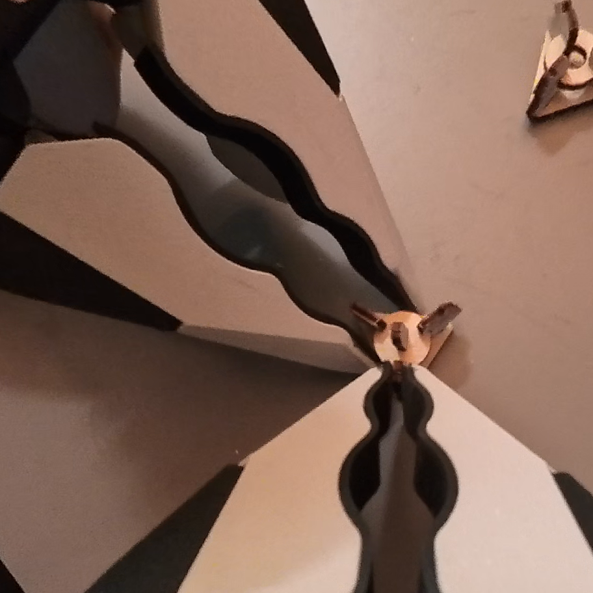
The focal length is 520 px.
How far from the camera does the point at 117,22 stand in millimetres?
141

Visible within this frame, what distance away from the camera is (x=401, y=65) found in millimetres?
195

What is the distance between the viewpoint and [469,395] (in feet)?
0.520

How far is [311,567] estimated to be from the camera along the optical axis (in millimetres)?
70

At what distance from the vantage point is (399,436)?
0.528 ft

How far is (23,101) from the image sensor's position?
4.73 inches

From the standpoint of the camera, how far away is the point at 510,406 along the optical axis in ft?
0.505

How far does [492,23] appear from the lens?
0.622ft

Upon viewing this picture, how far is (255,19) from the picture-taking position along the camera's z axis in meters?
0.131
